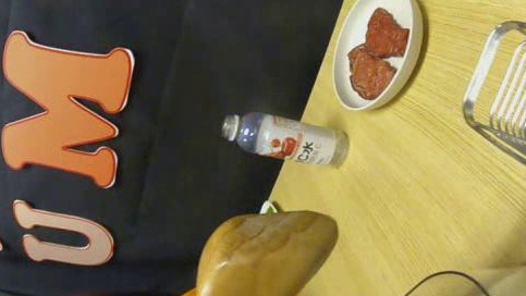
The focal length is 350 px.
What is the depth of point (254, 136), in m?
0.488
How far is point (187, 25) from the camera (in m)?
0.667
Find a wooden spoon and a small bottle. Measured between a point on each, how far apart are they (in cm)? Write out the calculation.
Wooden spoon: at (261, 273), depth ≈ 8.3 cm
Small bottle: at (288, 139), depth ≈ 48.3 cm
Offset in the image plane ≈ 7.6 cm
Depth offset = 48.3 − 8.3 = 40.0 cm
Total distance = √(offset in the image plane² + depth offset²) = √(7.6² + 40.0²) = 40.7 cm
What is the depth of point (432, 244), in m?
0.284
